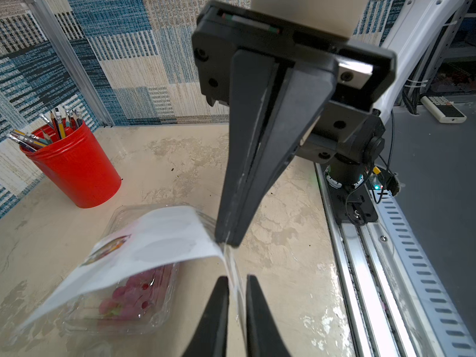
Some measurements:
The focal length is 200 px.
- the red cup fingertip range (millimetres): 430
